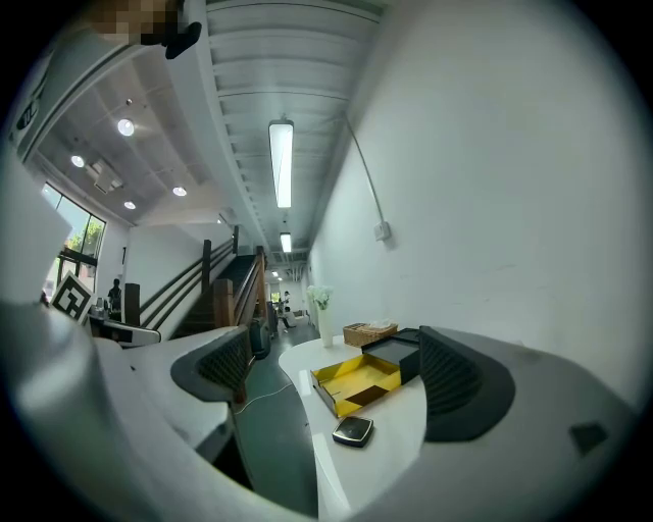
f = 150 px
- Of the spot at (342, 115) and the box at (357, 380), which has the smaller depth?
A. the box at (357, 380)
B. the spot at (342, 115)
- A. the box at (357, 380)
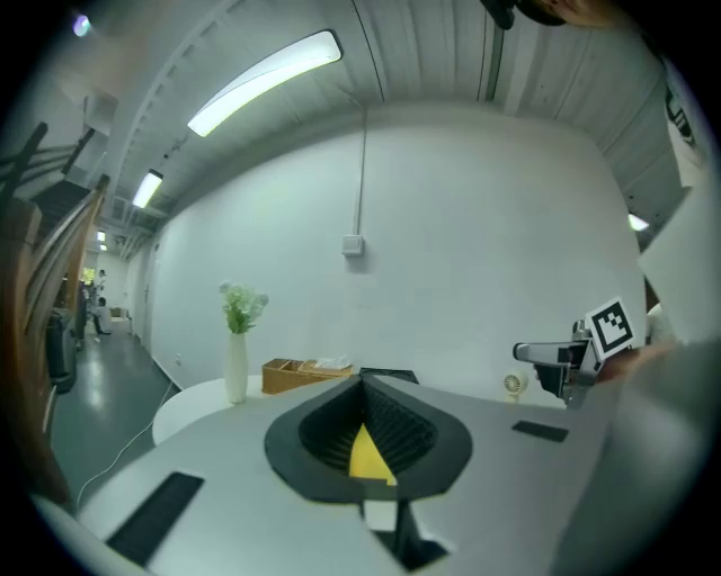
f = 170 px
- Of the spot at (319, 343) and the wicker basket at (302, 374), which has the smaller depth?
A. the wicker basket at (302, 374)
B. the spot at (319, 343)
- A. the wicker basket at (302, 374)
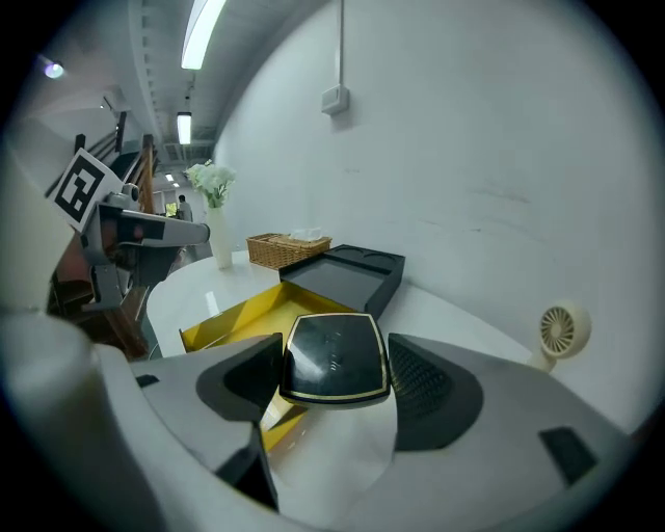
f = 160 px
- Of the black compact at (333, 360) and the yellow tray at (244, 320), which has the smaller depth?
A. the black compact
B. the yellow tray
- A. the black compact
